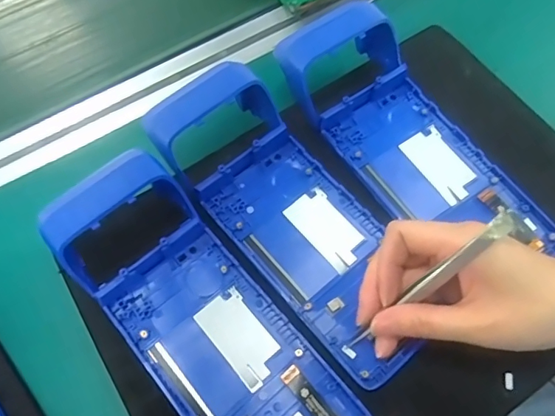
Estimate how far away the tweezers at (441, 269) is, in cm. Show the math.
Edges: (351, 347), (506, 209)
True span across the view ≈ 11.0 cm
Span in the image = √((506 − 351)² + (347 − 209)²) = 208 px
Focal length ≈ 490 px
Depth = focal length × true span ÷ span in the image = 490 × 11.0 ÷ 208 = 25.9 cm
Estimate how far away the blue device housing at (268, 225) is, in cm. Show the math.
Edges: (185, 88), (410, 357)
True span across the view ≈ 22.1 cm
Span in the image = √((410 − 185)² + (357 − 88)²) = 351 px
Depth = focal length × true span ÷ span in the image = 490 × 22.1 ÷ 351 = 30.9 cm
